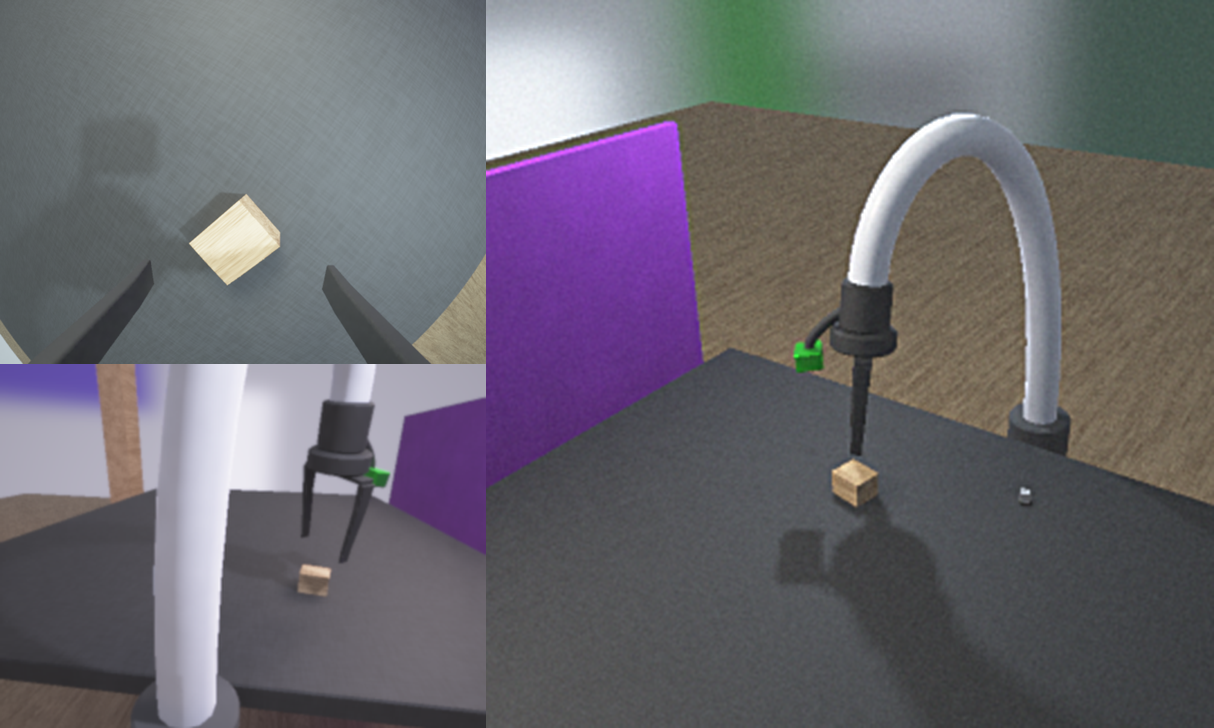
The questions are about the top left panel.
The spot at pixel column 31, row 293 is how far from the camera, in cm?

The depth is 25 cm.

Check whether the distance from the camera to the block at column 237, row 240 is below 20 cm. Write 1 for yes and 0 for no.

1

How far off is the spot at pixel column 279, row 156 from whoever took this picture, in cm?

17 cm, roughly.

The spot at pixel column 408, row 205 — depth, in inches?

The spot at pixel column 408, row 205 sits about 6 in away.

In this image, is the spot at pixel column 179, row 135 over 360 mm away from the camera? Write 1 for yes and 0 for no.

0

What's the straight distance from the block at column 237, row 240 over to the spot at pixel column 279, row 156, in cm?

roughly 7 cm

